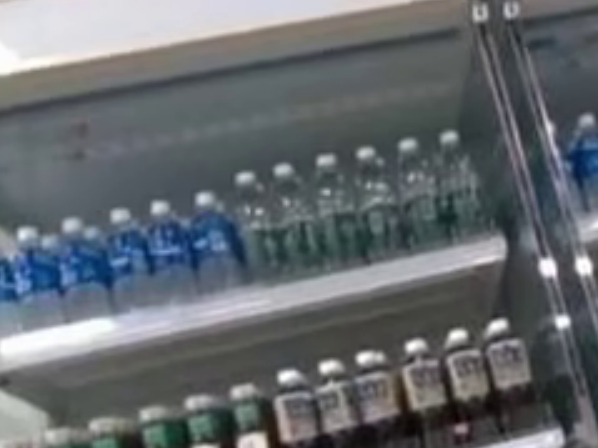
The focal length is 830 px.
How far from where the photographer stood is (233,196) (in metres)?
1.637

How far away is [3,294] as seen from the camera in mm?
1508

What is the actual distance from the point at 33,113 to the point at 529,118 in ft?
2.633

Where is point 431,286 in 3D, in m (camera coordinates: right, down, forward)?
(0.244, 0.113, 1.508)

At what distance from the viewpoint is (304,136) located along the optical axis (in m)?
1.598

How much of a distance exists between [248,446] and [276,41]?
643mm

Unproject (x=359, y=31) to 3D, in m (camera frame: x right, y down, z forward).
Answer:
(0.105, -0.310, 1.398)

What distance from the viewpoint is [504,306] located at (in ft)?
4.779

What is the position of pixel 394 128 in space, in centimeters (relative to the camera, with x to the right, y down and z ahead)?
(18.6, -18.0, 160.6)

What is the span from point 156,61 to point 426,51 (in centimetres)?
43.7

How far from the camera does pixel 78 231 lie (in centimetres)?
155.2

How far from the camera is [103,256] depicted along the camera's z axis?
1.529 metres

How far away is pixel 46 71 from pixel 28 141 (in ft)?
0.555

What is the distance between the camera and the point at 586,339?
117.7 cm

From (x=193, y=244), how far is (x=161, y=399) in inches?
11.94

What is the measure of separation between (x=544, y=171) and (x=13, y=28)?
84.4 centimetres

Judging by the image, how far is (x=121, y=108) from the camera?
1.491 m

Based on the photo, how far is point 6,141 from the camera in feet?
5.001
